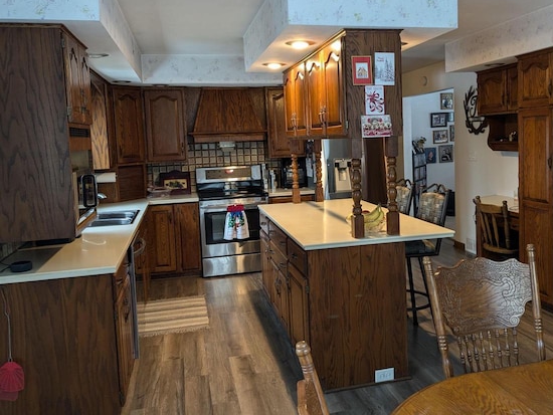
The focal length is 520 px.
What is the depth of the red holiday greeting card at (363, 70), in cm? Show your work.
Opposite edges: (362, 55), (362, 86)
Physical span ≈ 18.2 cm
Span in pixels = 86 - 55 = 31 px
Depth = focal length * physical span / span in pixels = 520 * 18.2 / 31 = 305.3 cm
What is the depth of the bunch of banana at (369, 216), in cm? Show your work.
Opposite edges: (348, 223), (385, 212)
Physical span ≈ 24.8 cm
Span in pixels = sqrt((385 - 348)^2 + (223 - 212)^2) = 39 px
Depth = focal length * physical span / span in pixels = 520 * 24.8 / 39 = 330.7 cm
